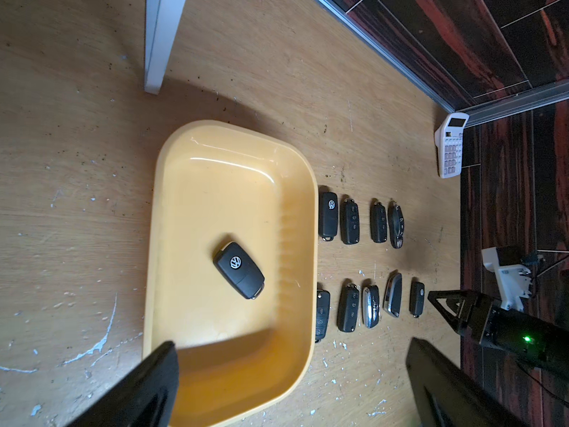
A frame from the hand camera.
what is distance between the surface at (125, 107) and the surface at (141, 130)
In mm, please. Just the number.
22
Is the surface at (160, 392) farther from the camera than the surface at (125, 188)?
no
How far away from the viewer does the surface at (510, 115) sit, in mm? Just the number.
636
